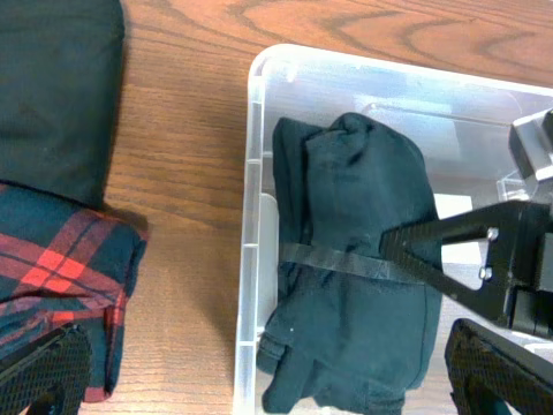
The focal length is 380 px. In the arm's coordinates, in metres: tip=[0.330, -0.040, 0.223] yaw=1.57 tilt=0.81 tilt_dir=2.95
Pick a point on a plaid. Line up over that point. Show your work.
Plaid: at (13, 263)
Spot straight below the gripper: (203, 337)
Gap right in the image ≈ -0.136 m
Gap up in the image ≈ 0.047 m
Image right, in the arm's axes = (cos(yaw), sin(yaw)) = (cos(1.57), sin(1.57)) = (0.001, 1.000)
Image up, in the arm's axes = (-sin(yaw), cos(yaw)) = (-1.000, 0.001)
Move = gap right × image right + gap up × image up = -0.136 × (0.001, 1.000) + 0.047 × (-1.000, 0.001) = (-0.047, -0.136) m
Target = tip + move = (0.330, -0.040) + (-0.047, -0.136) = (0.283, -0.176) m
Length of the move = √((-0.047)² + (-0.136)²) = 0.144 m
Lined up to begin with (within 0.02 m)? 0.144 ≥ 0.02, so no
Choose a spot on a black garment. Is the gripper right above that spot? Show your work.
Black garment: at (348, 336)
Spot straight below the gripper: (203, 337)
Gap right in the image ≈ 0.081 m
Gap up in the image ≈ 0.002 m
Image right, in the arm's axes = (cos(yaw), sin(yaw)) = (cos(1.57), sin(1.57)) = (0.001, 1.000)
Image up, in the arm's axes = (-sin(yaw), cos(yaw)) = (-1.000, 0.001)
Move = gap right × image right + gap up × image up = 0.081 × (0.001, 1.000) + 0.002 × (-1.000, 0.001) = (-0.002, 0.081) m
Target = tip + move = (0.330, -0.040) + (-0.002, 0.081) = (0.328, 0.041) m
Length of the move = √((-0.002)² + 0.081²) = 0.081 m
Lined up (within 0.02 m)? 0.081 ≥ 0.02, so no
